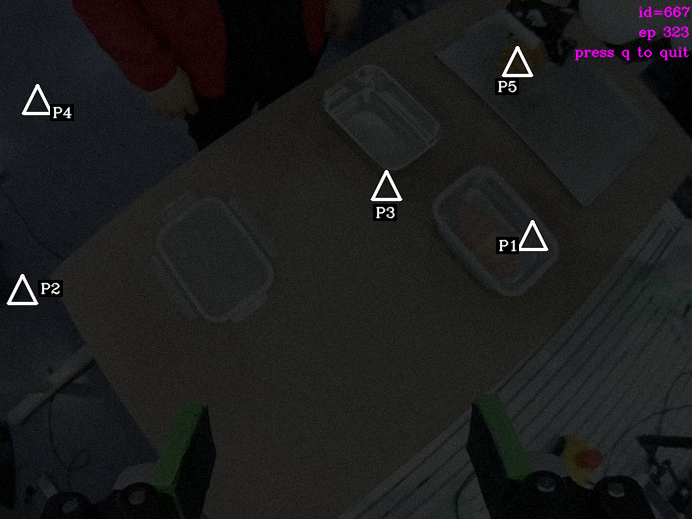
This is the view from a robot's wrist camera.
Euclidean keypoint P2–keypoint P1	180 centimetres
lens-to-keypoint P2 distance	153 centimetres
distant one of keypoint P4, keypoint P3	Keypoint P4
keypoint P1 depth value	70 centimetres
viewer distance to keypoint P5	78 centimetres
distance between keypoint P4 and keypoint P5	206 centimetres
